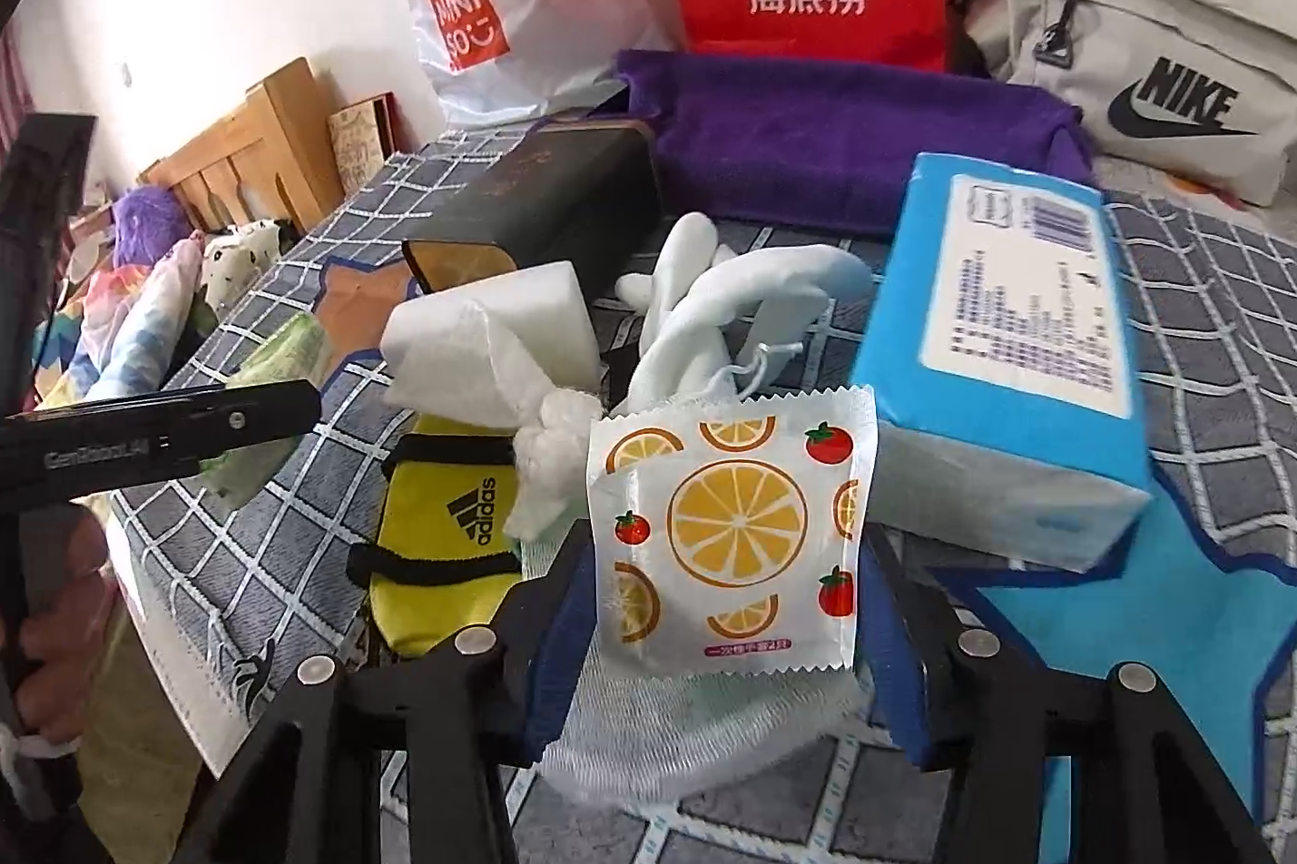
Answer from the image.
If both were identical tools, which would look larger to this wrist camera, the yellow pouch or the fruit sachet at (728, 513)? the fruit sachet
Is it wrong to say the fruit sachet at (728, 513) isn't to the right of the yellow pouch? yes
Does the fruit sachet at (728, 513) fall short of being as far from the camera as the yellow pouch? yes
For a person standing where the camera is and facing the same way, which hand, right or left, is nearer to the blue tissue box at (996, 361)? right
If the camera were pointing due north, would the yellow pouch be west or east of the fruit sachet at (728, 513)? west
